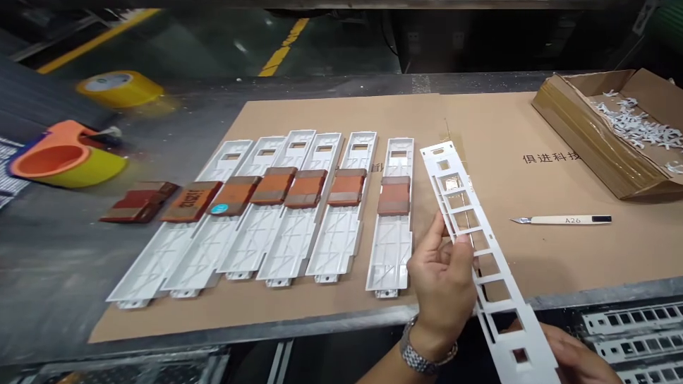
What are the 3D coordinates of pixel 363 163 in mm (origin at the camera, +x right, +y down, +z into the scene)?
(35, -67, 430)

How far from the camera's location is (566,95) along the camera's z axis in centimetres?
26.8

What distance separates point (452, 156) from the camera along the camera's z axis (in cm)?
23.9

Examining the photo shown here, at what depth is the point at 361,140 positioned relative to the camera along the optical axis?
0.46 meters

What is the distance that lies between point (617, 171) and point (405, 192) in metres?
0.35

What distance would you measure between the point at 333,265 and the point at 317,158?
248 millimetres

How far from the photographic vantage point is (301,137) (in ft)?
1.69

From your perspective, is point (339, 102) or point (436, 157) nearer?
point (436, 157)

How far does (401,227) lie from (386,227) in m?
0.02

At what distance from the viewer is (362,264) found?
347 millimetres

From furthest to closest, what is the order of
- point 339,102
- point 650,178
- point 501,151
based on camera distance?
1. point 339,102
2. point 501,151
3. point 650,178

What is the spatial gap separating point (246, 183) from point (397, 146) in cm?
25.2

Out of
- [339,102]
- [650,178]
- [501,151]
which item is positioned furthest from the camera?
[339,102]

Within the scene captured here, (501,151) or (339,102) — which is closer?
(501,151)

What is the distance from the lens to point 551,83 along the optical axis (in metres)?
0.29

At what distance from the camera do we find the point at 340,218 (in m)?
0.39

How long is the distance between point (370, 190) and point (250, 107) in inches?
16.11

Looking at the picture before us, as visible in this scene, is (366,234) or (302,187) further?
(302,187)

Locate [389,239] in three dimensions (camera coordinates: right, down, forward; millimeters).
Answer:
(65, 91, 343)

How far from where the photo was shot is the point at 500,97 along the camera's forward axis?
404 millimetres

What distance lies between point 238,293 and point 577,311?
653 millimetres

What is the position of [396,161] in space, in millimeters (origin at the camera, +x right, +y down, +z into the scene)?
(89, -70, 407)

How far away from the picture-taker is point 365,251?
353 millimetres
